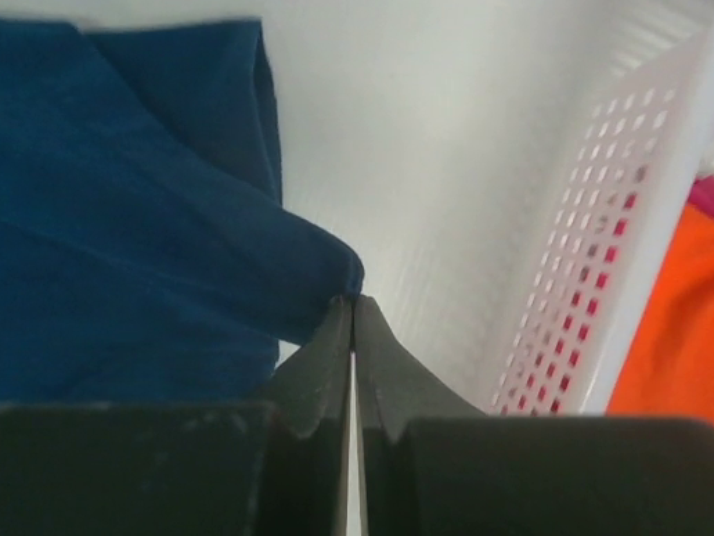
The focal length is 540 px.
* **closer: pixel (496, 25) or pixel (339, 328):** pixel (339, 328)
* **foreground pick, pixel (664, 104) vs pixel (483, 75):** pixel (664, 104)
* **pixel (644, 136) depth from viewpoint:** 19.6 cm
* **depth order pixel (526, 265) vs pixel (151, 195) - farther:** pixel (526, 265)
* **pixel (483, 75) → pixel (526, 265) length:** 9.8 cm
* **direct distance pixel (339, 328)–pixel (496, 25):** 20.2 cm
